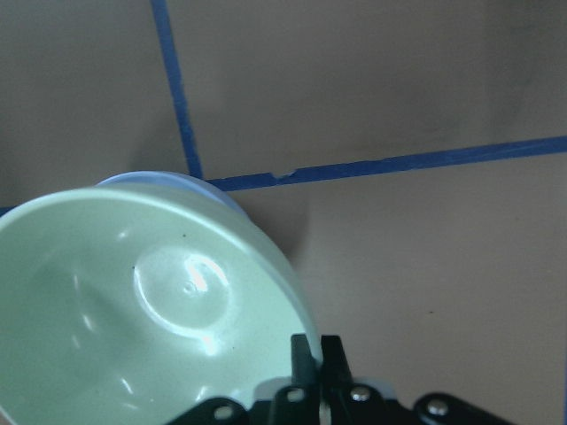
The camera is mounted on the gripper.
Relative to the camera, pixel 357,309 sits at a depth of 0.301 m.
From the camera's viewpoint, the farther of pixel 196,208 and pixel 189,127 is pixel 189,127.
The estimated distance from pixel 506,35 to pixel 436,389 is 0.247 m.
